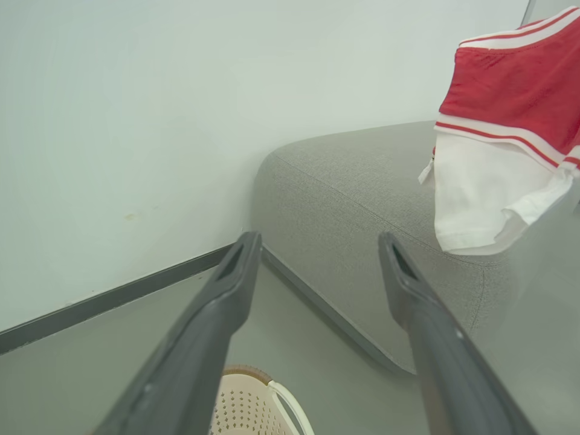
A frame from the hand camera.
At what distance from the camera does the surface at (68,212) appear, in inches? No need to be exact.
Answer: approx. 20 inches
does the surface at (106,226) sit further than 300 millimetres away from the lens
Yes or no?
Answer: yes
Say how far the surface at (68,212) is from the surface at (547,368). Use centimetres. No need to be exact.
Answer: approx. 102 centimetres
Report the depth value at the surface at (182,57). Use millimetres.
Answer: approx. 515 millimetres
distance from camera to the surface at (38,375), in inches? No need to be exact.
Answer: approx. 20 inches
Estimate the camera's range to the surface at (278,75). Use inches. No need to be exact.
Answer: approx. 25 inches
